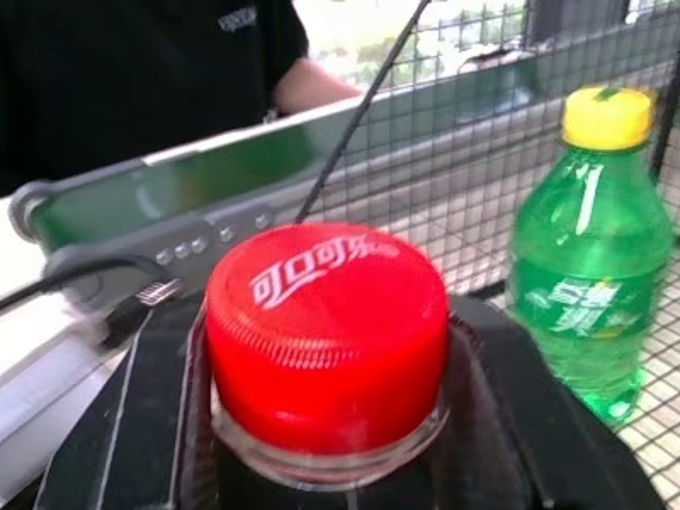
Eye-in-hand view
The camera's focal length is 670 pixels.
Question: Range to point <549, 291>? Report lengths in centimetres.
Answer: 27.0 centimetres

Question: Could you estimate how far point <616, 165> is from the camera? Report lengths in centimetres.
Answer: 25.5 centimetres

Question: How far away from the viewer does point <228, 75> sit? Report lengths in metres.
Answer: 0.845 metres

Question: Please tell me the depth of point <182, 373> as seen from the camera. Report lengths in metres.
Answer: 0.071 metres

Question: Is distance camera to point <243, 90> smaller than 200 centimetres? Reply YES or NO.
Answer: YES

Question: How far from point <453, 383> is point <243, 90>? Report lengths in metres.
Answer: 0.840 metres

